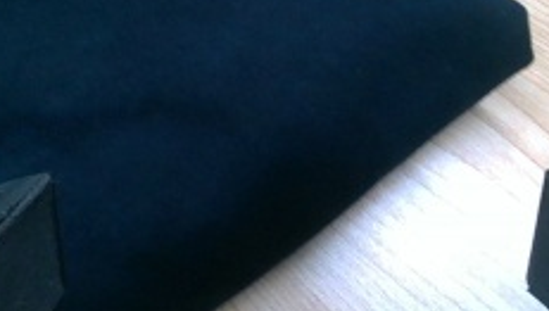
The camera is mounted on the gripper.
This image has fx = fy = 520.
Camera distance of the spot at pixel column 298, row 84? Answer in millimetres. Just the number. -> 142
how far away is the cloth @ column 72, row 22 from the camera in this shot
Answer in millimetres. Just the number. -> 158
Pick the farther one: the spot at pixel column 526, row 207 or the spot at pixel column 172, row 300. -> spot at pixel column 526, row 207
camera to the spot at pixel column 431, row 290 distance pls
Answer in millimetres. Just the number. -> 142
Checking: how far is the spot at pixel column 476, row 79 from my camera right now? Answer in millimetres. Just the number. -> 158
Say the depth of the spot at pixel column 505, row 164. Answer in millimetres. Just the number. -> 161
